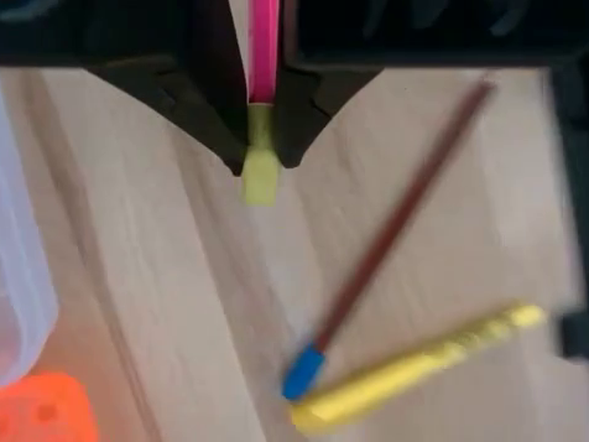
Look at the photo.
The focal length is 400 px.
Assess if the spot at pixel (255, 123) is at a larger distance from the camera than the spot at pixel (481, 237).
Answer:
No.
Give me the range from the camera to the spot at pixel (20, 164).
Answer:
Around 0.147 metres.
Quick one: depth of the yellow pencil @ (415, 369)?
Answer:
Around 0.187 metres.
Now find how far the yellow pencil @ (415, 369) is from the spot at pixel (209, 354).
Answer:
Around 0.095 metres.
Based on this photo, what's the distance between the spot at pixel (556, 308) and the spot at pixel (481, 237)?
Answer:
Around 0.065 metres.
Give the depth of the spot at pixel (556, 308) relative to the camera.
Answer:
Around 0.210 metres.
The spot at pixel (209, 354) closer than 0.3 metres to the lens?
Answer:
Yes.
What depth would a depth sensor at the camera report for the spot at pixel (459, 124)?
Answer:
Around 0.184 metres.
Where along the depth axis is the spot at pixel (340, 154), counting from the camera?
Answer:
Around 0.173 metres.
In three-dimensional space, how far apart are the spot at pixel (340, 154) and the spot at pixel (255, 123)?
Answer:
Around 0.086 metres.
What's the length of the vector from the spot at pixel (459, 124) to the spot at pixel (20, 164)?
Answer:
Around 0.183 metres.
